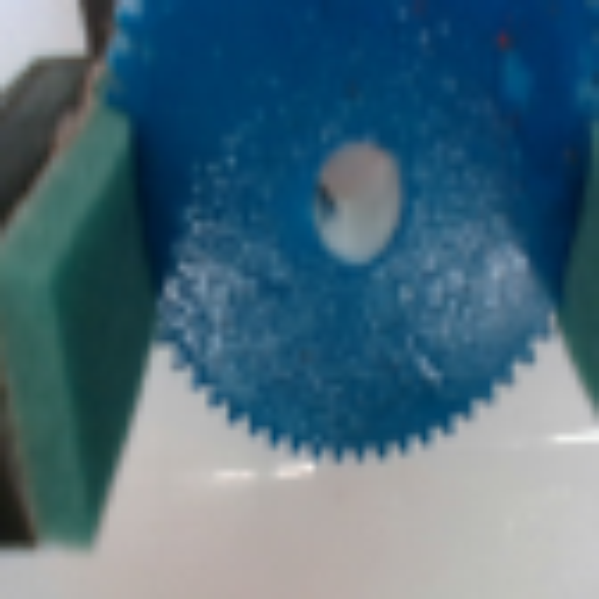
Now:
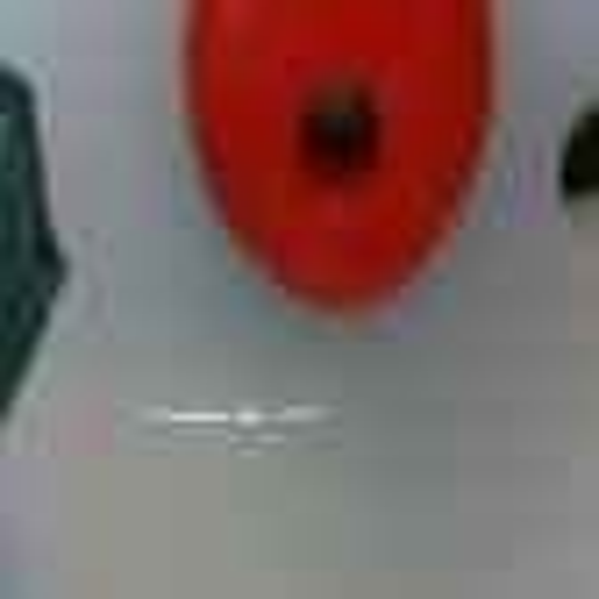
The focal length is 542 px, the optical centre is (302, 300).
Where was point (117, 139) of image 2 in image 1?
out of view
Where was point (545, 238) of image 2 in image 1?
out of view
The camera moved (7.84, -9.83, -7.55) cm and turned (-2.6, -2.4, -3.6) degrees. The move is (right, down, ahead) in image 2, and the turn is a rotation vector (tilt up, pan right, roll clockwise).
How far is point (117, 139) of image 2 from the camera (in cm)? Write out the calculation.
In image 1: out of view, so can't triangulate
Estimated depth ≈ 34.9 cm
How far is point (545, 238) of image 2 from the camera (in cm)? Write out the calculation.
In image 1: out of view, so can't triangulate
Estimated depth ≈ 38.6 cm
